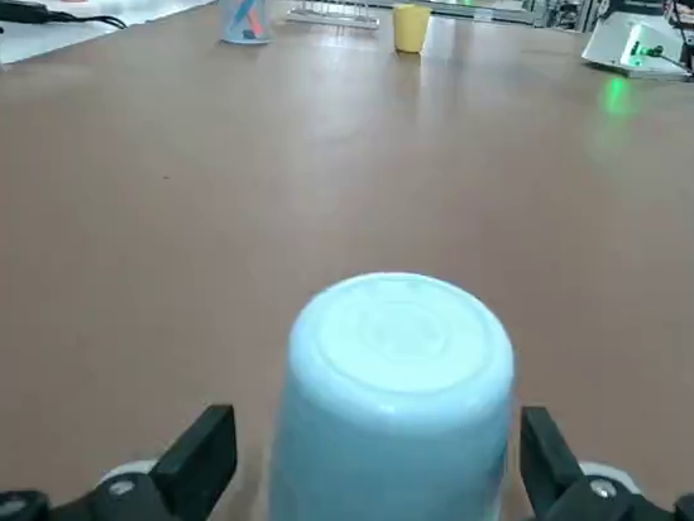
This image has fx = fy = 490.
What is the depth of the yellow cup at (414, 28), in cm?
101.2
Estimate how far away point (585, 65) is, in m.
1.103
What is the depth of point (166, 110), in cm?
51.4
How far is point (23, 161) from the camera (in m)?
0.372
